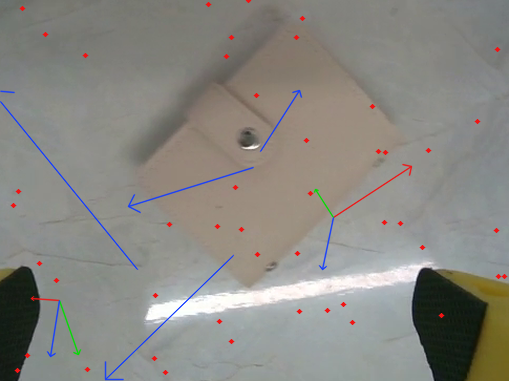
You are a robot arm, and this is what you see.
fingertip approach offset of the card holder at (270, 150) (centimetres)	9.8
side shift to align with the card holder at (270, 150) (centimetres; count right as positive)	2.2
